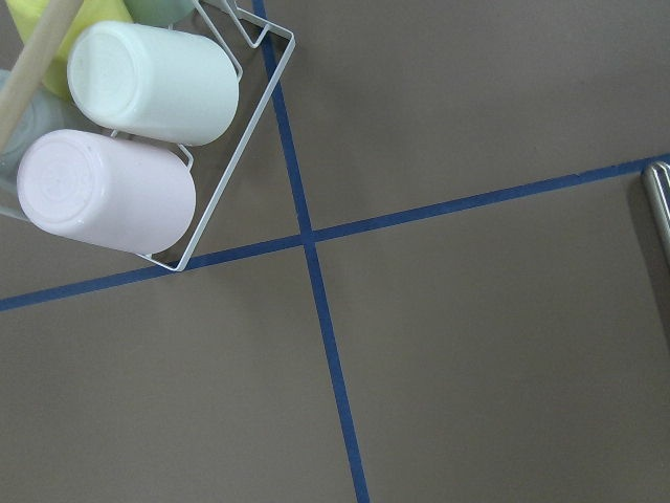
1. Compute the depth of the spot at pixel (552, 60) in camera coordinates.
420 mm
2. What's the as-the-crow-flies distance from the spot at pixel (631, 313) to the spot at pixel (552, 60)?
225 mm
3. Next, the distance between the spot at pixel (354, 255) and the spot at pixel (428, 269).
64 mm
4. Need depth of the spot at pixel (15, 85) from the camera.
251 mm
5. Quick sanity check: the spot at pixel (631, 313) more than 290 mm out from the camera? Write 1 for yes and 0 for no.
1
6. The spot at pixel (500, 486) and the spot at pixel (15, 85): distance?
431 mm
